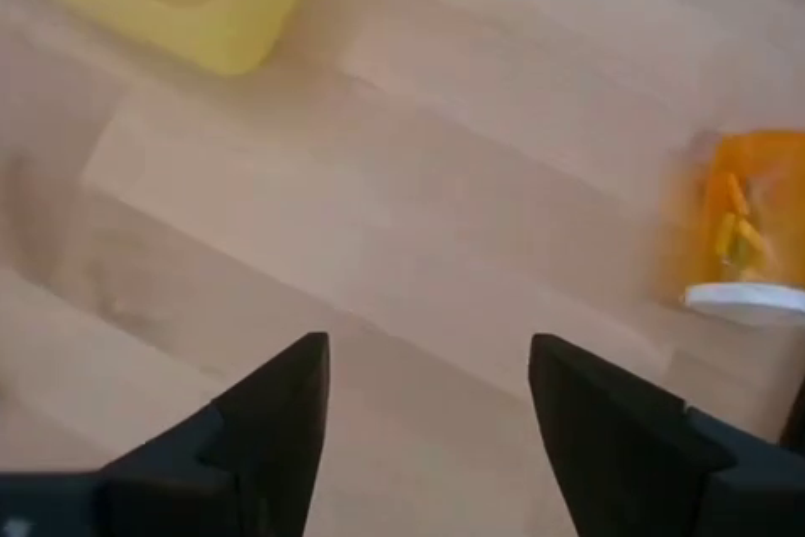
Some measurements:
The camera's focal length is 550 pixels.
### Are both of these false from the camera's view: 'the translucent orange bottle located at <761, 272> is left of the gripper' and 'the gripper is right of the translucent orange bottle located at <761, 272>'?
Yes

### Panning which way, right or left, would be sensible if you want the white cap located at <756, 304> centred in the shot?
Right

